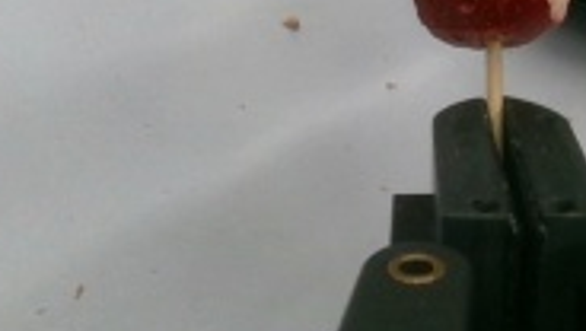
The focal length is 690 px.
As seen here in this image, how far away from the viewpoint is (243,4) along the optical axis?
188mm

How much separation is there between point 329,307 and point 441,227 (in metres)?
0.071

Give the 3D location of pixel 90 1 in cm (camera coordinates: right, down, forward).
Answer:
(-5.1, -4.3, 18.7)

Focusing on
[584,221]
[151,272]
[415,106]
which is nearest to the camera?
[584,221]

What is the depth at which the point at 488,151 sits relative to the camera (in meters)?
0.089

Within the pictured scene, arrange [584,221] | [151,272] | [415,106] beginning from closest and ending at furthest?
1. [584,221]
2. [151,272]
3. [415,106]

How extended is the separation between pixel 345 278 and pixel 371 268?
0.250 feet

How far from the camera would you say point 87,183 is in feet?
0.523

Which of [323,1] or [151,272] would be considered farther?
[323,1]

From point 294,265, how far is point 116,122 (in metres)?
0.054

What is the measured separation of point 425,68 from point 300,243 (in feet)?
0.194

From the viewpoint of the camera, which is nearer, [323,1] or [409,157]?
[409,157]

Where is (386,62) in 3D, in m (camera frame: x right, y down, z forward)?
(0.025, -0.027, 0.179)

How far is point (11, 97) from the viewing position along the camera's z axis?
0.171 metres

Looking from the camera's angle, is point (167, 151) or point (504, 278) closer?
point (504, 278)

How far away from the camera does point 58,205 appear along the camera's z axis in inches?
6.17

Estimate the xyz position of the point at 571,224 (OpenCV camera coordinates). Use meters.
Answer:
(0.031, 0.007, 0.072)

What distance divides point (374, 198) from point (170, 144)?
4.8cm

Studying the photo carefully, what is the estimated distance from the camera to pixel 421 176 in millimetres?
161

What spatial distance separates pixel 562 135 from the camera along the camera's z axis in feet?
0.293

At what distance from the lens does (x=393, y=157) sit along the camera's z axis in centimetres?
16.3

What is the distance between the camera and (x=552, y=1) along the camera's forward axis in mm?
80

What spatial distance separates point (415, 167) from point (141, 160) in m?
0.062
